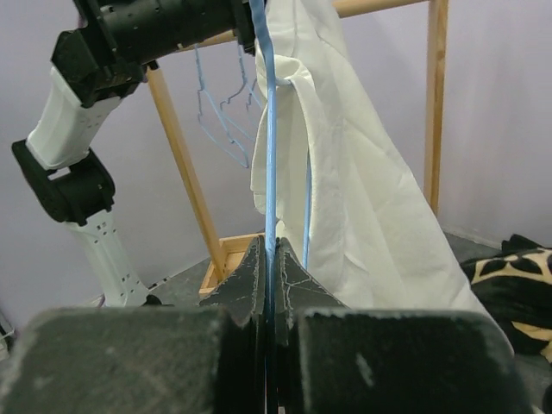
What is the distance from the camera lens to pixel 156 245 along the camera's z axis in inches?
37.88

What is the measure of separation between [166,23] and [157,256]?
2.602 ft

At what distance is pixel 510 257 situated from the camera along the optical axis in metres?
0.61

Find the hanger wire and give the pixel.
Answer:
[269, 129]

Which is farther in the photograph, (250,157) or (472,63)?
(250,157)

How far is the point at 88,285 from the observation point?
88.1 centimetres

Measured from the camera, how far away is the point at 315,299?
8.0cm

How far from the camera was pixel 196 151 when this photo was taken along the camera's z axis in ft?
3.14

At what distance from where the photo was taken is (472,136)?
0.75 m

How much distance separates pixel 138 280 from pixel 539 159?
2.653 feet

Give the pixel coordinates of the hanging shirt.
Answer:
[354, 181]

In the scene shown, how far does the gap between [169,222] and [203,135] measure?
26.5 cm

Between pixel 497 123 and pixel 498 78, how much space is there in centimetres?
9.1

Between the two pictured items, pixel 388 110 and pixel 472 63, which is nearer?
pixel 472 63

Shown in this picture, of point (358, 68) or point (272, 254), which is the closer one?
point (272, 254)

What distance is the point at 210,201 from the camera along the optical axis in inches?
40.58

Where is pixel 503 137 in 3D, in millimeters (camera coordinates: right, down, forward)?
(476, -148, 698)

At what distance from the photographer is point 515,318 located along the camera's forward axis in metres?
0.57

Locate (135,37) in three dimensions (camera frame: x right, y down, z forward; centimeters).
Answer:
(-11.9, -14.5, 28.3)
